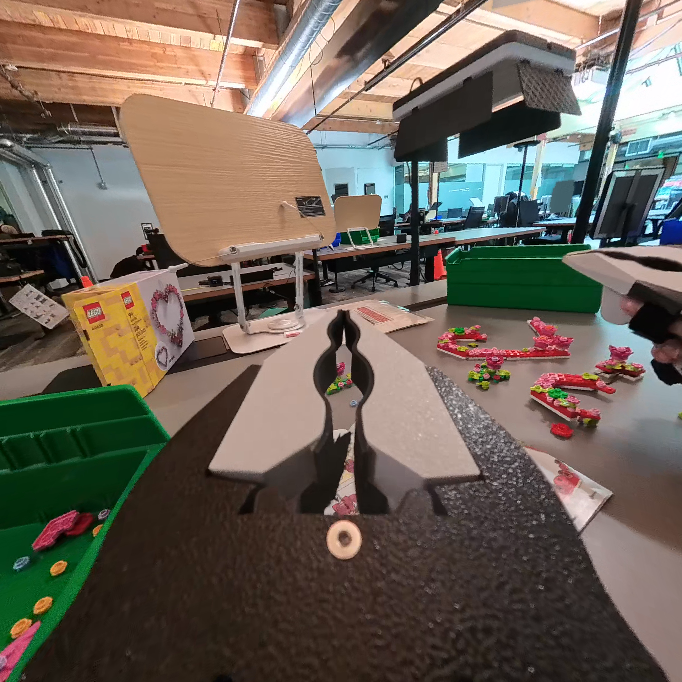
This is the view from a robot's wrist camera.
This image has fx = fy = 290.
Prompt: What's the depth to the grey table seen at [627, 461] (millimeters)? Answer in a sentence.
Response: In this image, the depth of the grey table seen at [627, 461] is roughly 232 millimeters.

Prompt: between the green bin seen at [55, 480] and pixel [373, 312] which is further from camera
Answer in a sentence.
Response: Of the green bin seen at [55, 480] and pixel [373, 312], the camera is farther from pixel [373, 312].

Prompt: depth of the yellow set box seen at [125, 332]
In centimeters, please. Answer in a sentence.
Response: Along the camera's viewing axis, the yellow set box seen at [125, 332] is 35.6 centimeters out.

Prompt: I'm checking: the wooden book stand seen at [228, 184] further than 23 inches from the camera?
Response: no

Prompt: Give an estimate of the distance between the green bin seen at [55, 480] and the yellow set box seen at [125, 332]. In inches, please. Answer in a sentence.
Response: distance from the green bin seen at [55, 480] to the yellow set box seen at [125, 332] is roughly 7.6 inches

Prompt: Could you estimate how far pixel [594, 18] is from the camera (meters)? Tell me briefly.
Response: From the lens, pixel [594, 18] is about 4.214 meters away.

